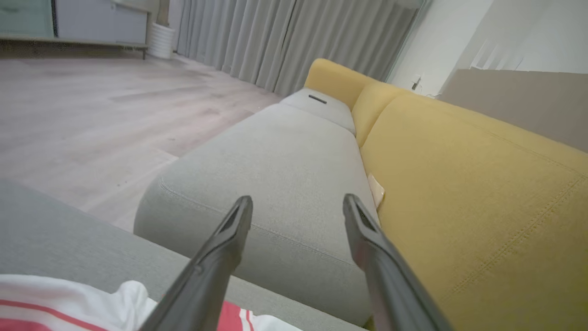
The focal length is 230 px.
Input: If I'm looking through this camera, how far away is pixel x=336, y=295, in centimeters? No need to be exact. Return JSON.
Output: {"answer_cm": 46}
Input: Along the viewing direction, how far away is pixel x=221, y=49, in centimeters? No need to be exact. Return JSON.
Output: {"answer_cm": 329}
Input: So how far away from us is pixel x=429, y=113 in this picture, in centimeters? No need to be exact. Return JSON.
Output: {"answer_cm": 75}
